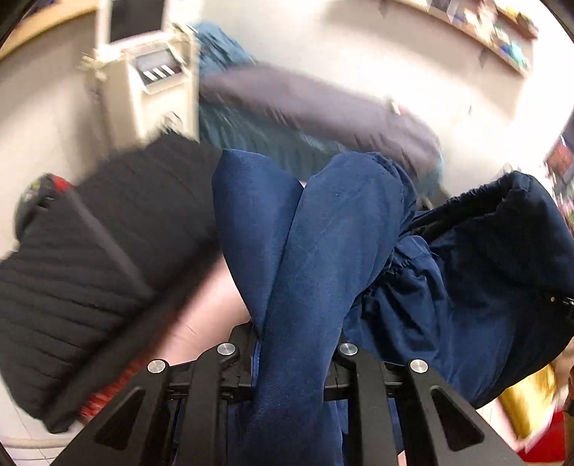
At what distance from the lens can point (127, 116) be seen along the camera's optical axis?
2.157 feet

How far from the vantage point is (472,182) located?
130.8 centimetres

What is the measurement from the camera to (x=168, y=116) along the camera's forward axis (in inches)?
32.45

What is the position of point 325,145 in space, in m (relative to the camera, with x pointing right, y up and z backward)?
(0.180, 0.414, -1.026)

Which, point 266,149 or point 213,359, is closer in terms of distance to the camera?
point 213,359

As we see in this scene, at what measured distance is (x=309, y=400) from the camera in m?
0.066

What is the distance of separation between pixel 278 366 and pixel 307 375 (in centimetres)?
1.1

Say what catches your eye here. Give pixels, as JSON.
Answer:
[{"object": "navy blue garment", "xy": [316, 254]}]

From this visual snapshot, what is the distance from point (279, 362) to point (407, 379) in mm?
47

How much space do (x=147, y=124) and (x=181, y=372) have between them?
0.983m

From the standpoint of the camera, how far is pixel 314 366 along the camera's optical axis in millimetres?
72

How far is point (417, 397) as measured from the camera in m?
0.049

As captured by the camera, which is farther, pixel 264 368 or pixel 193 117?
pixel 193 117

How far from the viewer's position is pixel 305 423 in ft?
0.208

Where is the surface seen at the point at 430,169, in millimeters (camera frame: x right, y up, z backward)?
(652, 297, -883)

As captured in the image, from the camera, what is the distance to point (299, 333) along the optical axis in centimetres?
7.9

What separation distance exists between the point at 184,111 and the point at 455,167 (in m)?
1.777
